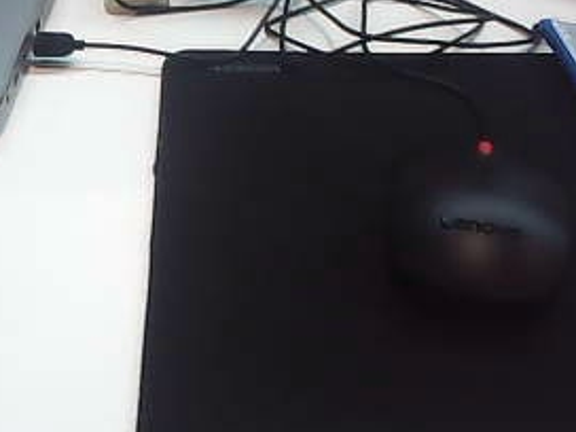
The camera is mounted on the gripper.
I'm about to grab the dark mouse at [477, 219]. How wide is it? A rough figure will do. Tell me briefly.
Just about 61 mm.
